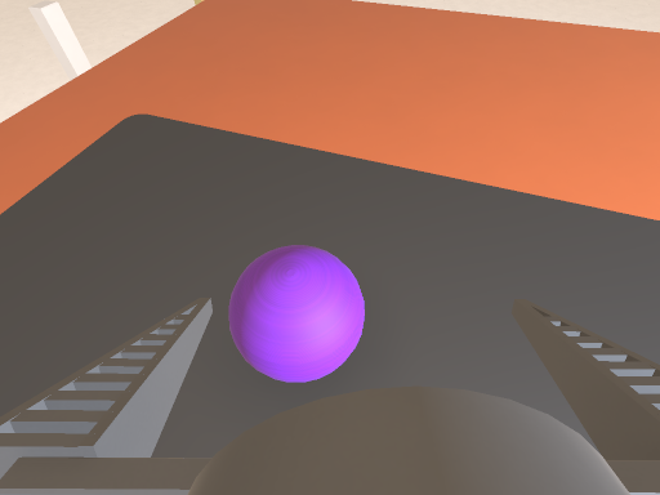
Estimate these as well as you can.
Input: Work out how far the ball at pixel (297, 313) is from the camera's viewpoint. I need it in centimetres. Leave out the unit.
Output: 14.8
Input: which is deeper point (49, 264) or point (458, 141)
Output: point (458, 141)
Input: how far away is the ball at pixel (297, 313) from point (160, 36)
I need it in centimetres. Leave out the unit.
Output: 50.6
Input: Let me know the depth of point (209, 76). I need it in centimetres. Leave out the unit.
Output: 41.2
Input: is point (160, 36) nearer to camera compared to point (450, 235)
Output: no
